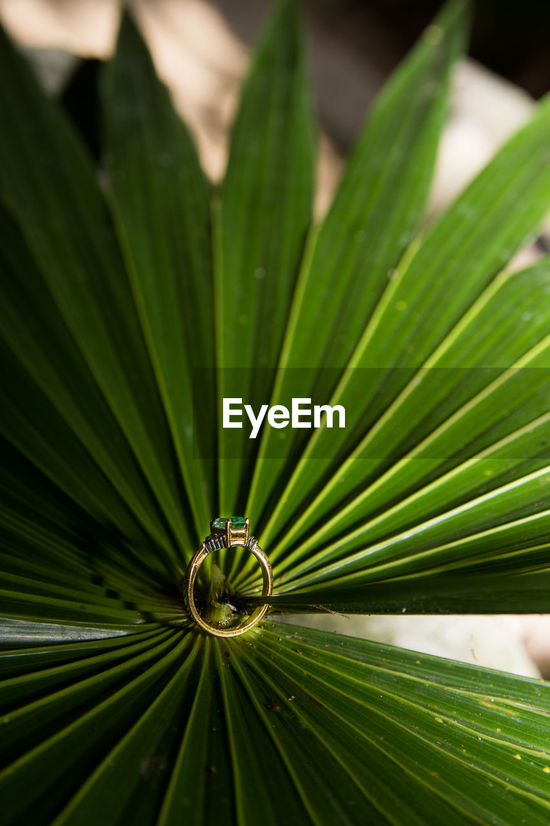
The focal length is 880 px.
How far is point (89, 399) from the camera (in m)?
0.222
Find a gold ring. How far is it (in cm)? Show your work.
Pixel: (215, 543)
Opposite edges: (223, 636), (231, 516)
Span in pixels = sqrt((231 - 223)**2 + (636 - 516)**2) = 120 px
True span ~ 2.7 cm
Depth = focal length * true span / span in pixels = 880 * 2.7 / 120 = 19.8 cm
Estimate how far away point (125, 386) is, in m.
0.227
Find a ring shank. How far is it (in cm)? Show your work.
Pixel: (255, 612)
Opposite edges: (187, 607), (273, 575)
Span in pixels = sqrt((273 - 187)**2 + (607 - 575)**2) = 92 px
True span ~ 2.1 cm
Depth = focal length * true span / span in pixels = 880 * 2.1 / 92 = 20.1 cm
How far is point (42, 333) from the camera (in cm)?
22.1
